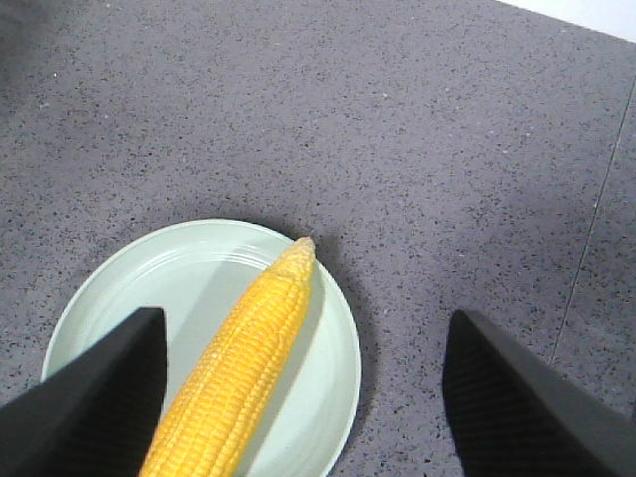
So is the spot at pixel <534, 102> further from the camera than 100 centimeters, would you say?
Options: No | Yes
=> No
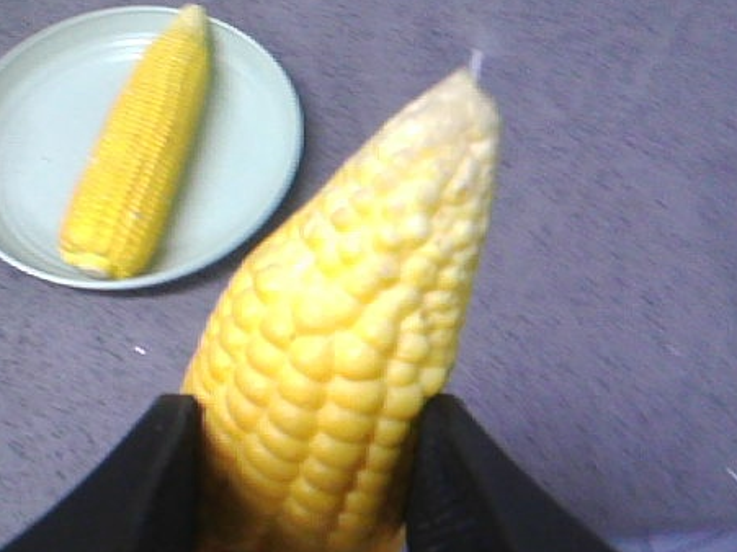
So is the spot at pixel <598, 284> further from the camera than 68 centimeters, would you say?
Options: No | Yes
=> No
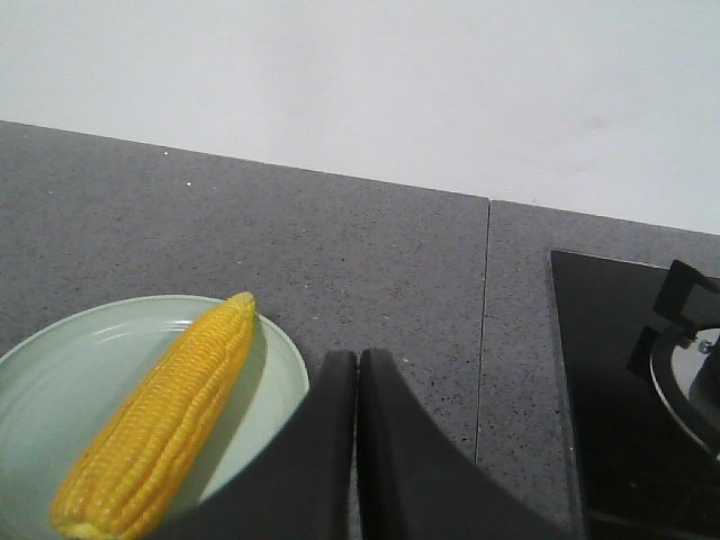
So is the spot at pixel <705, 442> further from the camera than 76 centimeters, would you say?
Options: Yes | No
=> No
